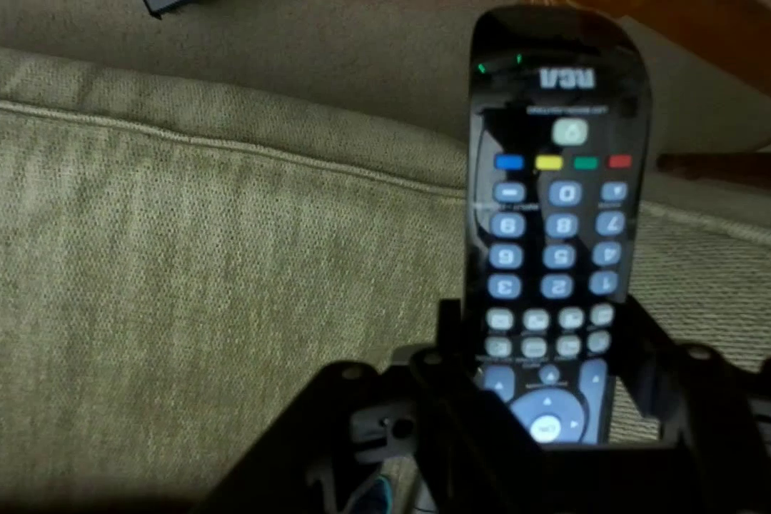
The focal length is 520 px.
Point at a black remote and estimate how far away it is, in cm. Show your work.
Location: (561, 93)
Edge pixels: (466, 222), (636, 228)
Size in the image = √((636 − 466)² + (228 − 222)²) = 170 px
Real size ≈ 4.7 cm
Distance = focal length × real size / size in the image = 520 × 4.7 / 170 = 14.4 cm
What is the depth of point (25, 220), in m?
0.352
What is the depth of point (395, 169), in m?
0.406
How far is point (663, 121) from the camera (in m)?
0.857
